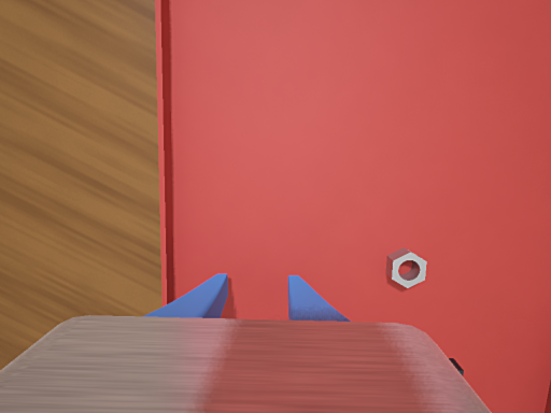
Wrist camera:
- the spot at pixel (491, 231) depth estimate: 5.7 inches.
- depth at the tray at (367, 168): 5.6 inches.
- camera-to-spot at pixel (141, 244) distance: 6.0 inches.
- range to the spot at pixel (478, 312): 5.9 inches.
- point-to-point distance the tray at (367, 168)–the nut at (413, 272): 2.3 inches.
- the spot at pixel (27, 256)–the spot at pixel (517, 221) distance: 10.1 inches.
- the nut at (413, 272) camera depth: 5.7 inches.
